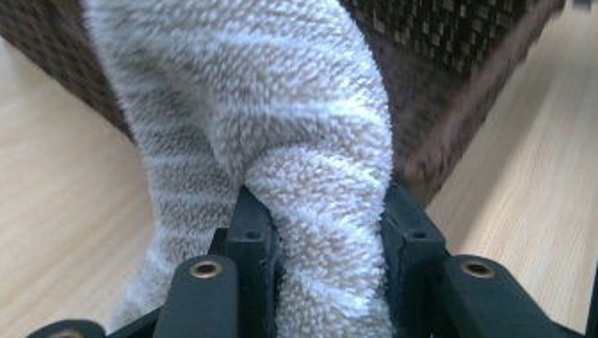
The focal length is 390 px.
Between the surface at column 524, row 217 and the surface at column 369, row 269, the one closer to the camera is the surface at column 369, row 269.
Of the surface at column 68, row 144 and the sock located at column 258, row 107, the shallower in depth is the sock located at column 258, row 107.
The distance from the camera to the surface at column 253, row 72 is 90 mm.
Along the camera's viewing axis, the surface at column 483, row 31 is 316 mm out.
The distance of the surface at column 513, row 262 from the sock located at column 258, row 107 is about 215 mm.
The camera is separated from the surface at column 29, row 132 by 265 mm.
